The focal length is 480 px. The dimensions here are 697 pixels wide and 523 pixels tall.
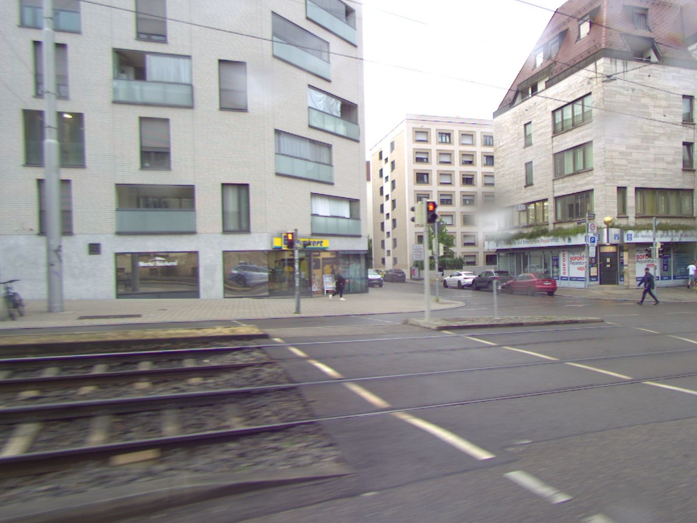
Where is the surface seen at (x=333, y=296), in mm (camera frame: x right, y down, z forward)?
(-592, 1367, 19846)

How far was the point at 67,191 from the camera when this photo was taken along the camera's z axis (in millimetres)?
22631

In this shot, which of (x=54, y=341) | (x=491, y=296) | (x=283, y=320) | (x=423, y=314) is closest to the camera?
(x=54, y=341)

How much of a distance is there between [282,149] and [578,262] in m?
21.5

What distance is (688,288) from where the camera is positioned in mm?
26211

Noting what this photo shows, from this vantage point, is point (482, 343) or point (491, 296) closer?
point (482, 343)

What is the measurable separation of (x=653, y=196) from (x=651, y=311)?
70.2 ft

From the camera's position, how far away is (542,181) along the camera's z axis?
118 ft

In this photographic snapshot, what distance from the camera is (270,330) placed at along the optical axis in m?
9.55

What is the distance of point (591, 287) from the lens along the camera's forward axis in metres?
27.6

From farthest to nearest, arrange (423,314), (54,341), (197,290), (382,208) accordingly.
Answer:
(382,208) → (197,290) → (423,314) → (54,341)

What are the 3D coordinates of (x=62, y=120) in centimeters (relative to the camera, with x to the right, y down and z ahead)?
(-1466, -701, 2659)

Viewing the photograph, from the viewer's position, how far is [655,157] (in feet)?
101

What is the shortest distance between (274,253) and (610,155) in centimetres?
3557

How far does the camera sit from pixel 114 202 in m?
23.0

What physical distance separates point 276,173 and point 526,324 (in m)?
17.0

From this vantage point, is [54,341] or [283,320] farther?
[283,320]

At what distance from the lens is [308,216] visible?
2679cm

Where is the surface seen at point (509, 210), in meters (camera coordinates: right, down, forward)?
(14.11, -4.35, 41.00)

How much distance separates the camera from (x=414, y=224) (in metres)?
65.4

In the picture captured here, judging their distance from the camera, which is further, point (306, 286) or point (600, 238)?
point (600, 238)

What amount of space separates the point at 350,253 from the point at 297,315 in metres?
34.1

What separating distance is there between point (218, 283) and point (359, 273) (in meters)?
23.2
